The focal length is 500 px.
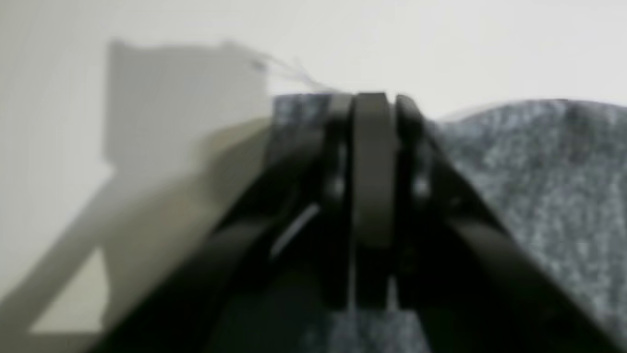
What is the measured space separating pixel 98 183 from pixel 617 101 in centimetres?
13.7

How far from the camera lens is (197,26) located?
139 millimetres

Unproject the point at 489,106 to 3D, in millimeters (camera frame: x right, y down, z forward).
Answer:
(47, -19, 128)

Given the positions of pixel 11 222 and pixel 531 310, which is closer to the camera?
pixel 531 310

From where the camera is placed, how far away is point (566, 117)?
12.3 cm

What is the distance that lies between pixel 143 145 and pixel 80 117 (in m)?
0.02

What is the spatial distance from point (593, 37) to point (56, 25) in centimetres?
14.6

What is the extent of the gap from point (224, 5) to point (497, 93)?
3.06 inches

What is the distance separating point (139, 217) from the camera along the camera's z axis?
131 millimetres

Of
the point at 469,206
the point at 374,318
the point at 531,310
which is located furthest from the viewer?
the point at 374,318

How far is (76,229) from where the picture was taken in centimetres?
13.1

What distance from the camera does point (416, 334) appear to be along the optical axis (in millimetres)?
120

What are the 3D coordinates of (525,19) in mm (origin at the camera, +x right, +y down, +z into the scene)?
(59, -43, 132)

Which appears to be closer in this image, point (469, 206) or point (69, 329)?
point (469, 206)

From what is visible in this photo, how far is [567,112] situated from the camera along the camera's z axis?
0.403 feet

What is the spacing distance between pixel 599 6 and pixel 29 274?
165 mm

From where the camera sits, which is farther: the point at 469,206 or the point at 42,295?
the point at 42,295

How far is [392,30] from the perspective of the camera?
13.5 cm

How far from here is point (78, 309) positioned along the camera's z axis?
0.418 ft

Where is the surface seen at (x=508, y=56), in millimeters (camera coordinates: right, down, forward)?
(53, -33, 131)

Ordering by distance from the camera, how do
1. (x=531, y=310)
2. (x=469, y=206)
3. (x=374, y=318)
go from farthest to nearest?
(x=374, y=318) > (x=469, y=206) > (x=531, y=310)

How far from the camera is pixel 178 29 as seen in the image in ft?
0.46
